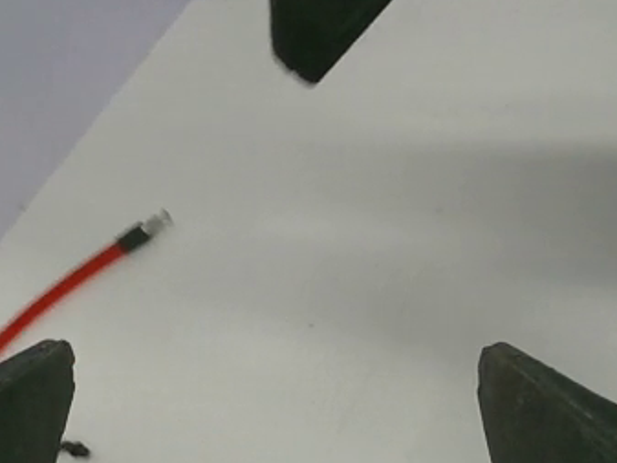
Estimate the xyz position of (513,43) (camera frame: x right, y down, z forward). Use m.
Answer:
(0.151, -0.139, 0.535)

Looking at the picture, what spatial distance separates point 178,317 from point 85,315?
0.317ft

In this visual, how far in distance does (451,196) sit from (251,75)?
0.932ft

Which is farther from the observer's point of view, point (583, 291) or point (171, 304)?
point (171, 304)

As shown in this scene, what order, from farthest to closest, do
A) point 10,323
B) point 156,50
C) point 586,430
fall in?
1. point 156,50
2. point 10,323
3. point 586,430

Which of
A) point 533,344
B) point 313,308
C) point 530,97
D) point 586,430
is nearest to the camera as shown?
point 586,430

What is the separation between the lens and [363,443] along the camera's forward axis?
0.381 m

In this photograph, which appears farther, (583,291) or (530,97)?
(530,97)

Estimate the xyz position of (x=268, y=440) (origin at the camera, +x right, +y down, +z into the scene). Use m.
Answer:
(-0.024, 0.122, 0.408)

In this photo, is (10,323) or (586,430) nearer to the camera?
(586,430)

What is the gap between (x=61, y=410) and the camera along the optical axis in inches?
5.48

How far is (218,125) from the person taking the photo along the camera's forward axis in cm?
64.8

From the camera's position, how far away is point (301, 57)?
15.3cm

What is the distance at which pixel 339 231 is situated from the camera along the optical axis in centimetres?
49.2

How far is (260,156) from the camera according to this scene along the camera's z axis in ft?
1.931

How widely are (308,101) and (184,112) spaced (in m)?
0.146

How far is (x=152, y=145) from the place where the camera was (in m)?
0.679

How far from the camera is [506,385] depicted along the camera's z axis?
5.18 inches

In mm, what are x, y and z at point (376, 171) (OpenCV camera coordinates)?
(48, -43, 515)

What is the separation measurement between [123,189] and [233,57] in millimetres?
176

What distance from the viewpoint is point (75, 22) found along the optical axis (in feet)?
2.436

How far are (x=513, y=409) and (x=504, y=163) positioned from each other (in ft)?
1.170

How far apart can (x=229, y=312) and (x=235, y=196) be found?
0.115m
